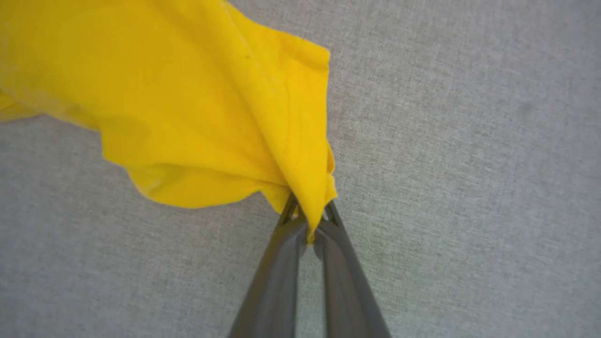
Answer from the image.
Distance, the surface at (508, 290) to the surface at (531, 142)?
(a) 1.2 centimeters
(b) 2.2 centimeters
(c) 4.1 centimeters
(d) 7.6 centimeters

d

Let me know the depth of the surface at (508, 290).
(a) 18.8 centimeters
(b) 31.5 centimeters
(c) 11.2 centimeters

c

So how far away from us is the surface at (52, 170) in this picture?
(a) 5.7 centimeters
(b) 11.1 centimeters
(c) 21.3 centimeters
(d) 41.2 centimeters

b

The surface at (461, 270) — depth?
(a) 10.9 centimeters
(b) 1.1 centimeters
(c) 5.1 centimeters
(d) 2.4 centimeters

a

